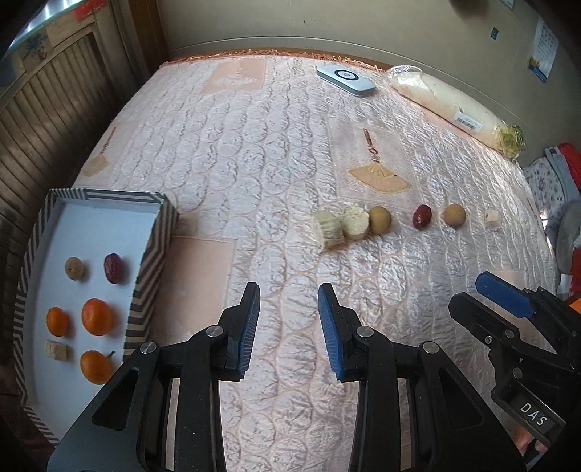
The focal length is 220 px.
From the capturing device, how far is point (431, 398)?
0.138ft

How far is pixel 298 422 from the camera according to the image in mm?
131

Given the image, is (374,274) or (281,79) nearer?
(374,274)

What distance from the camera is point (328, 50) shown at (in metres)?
0.48

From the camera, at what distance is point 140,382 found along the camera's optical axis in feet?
0.15

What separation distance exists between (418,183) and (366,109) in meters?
0.14

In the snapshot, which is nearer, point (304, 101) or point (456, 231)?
point (456, 231)

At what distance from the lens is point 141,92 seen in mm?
304

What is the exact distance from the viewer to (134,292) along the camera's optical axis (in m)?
0.13

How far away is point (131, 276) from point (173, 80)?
1.245ft

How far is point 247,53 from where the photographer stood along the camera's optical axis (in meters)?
0.36

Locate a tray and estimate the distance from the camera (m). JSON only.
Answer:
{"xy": [151, 254], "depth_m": 0.153}

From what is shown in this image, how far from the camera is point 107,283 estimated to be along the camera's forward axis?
16.3cm

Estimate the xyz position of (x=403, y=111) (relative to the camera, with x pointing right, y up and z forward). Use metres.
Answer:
(0.189, 0.204, 0.286)

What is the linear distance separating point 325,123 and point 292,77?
5.49 inches

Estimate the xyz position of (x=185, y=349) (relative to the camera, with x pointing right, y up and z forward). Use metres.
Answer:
(-0.039, -0.043, 0.071)

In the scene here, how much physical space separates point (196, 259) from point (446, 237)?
0.25 m

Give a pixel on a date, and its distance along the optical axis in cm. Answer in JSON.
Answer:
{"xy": [114, 268], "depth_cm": 15.5}

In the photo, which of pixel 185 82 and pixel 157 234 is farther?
pixel 185 82
